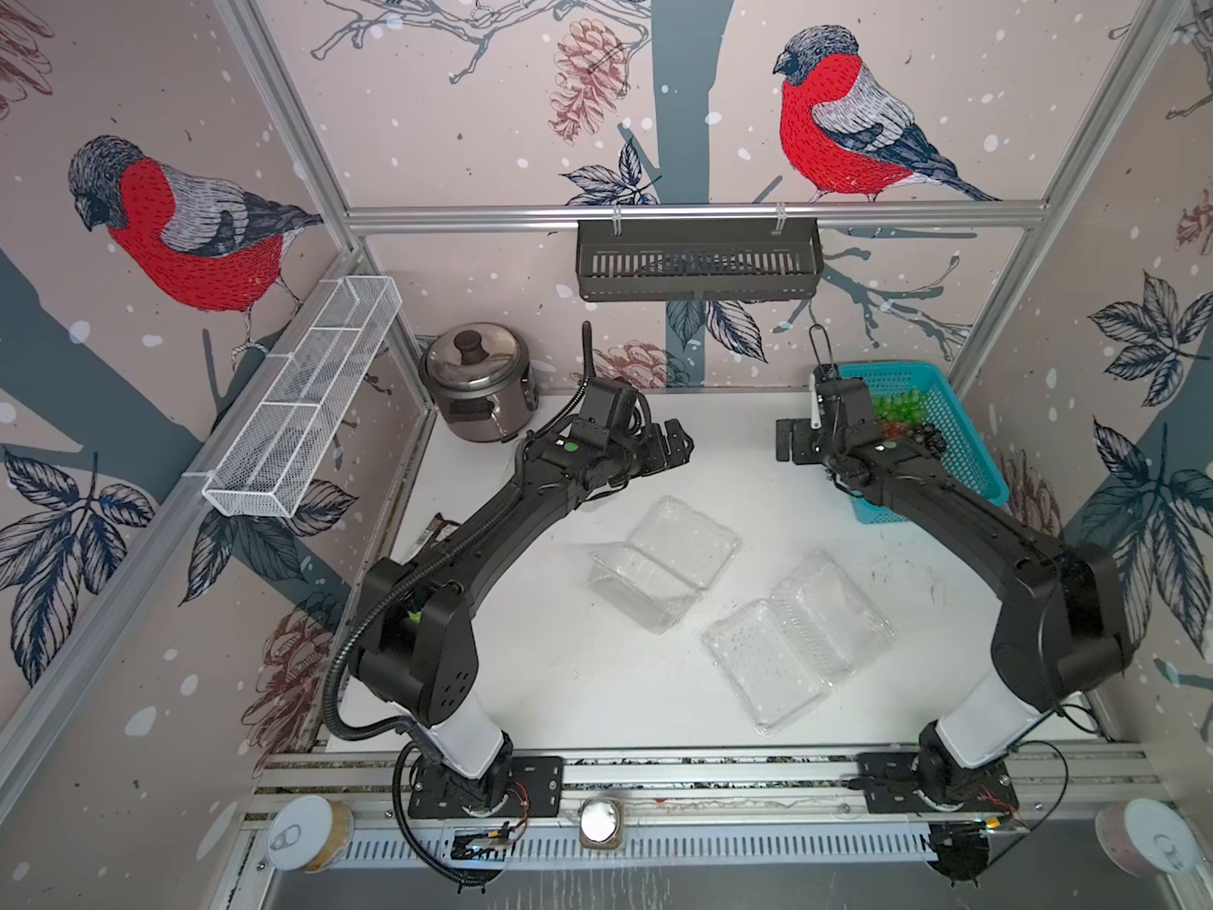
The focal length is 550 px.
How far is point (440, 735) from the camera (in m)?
0.538
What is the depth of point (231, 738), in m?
0.749
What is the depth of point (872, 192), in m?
0.949
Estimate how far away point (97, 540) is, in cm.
55.9
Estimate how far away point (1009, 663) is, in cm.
49.5
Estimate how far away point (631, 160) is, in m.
0.912
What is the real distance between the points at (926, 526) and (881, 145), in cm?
64.4
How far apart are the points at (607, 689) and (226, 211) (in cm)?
84.7
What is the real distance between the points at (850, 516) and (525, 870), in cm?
73.6
